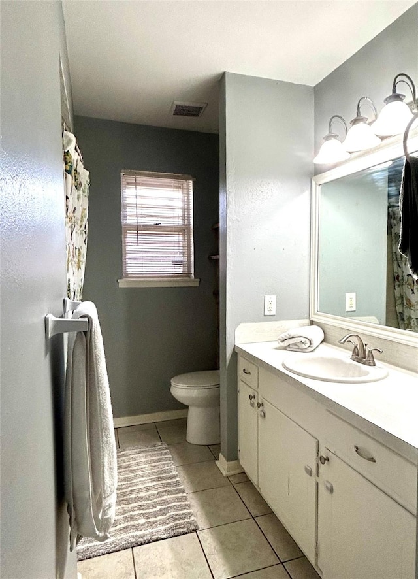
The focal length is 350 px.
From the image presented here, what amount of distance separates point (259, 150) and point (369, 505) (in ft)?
6.15

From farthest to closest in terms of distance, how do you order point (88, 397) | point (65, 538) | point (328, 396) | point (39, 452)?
point (328, 396) → point (65, 538) → point (88, 397) → point (39, 452)

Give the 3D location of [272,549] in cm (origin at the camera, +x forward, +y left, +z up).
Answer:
(163, -29, -122)

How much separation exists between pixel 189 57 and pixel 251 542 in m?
2.52

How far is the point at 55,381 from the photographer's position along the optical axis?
92 cm

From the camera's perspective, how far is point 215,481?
2135 millimetres

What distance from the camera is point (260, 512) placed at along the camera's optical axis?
187 centimetres

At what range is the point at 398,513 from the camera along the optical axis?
0.99 meters

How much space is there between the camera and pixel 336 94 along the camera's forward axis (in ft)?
6.73

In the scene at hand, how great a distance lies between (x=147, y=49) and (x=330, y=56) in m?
1.00

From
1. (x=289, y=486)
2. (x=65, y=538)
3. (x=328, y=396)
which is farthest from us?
(x=289, y=486)

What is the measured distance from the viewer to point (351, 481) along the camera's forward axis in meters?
1.18

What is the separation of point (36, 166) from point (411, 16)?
6.01 ft

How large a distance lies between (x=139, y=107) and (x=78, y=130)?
526 millimetres

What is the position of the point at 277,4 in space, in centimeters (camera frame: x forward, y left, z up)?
(154, -31, 126)

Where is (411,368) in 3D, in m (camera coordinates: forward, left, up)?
(1.58, -0.92, -0.36)

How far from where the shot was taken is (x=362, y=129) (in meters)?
1.71

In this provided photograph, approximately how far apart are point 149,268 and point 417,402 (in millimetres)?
2183

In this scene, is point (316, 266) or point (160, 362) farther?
point (160, 362)

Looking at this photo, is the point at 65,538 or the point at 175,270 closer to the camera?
the point at 65,538

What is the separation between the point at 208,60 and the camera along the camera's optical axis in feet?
6.38

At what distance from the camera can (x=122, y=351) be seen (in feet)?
9.41
